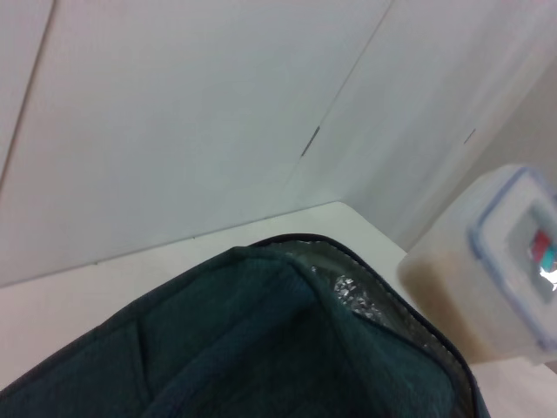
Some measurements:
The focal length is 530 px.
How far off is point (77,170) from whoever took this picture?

approx. 392 mm

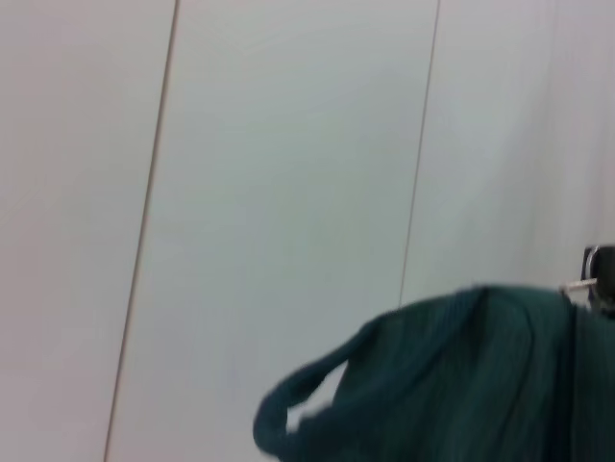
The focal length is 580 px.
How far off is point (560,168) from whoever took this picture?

approx. 1081 mm

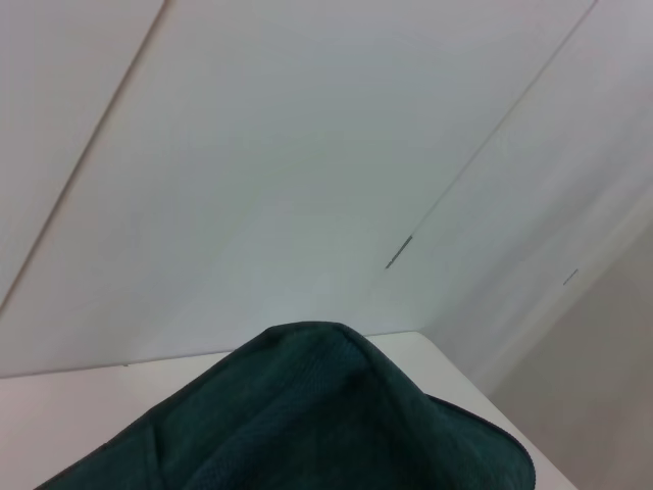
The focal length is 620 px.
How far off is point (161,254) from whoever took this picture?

approx. 392 mm

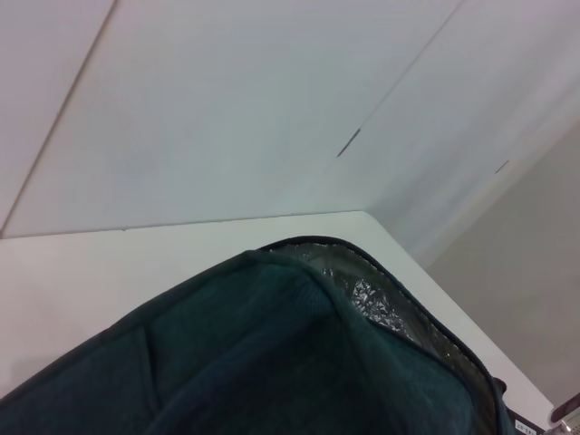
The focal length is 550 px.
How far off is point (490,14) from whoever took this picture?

approx. 640 mm

